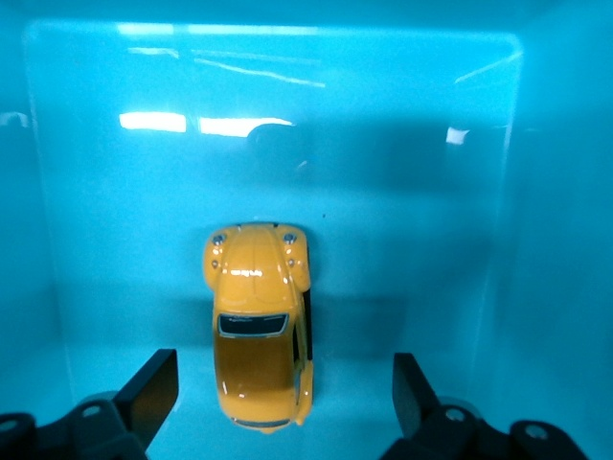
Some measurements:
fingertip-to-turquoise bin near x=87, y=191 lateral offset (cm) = left 10
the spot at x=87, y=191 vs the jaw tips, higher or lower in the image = higher
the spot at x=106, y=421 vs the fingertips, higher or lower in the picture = lower
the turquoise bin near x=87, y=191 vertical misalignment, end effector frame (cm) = up 8
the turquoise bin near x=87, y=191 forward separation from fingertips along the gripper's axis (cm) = 2
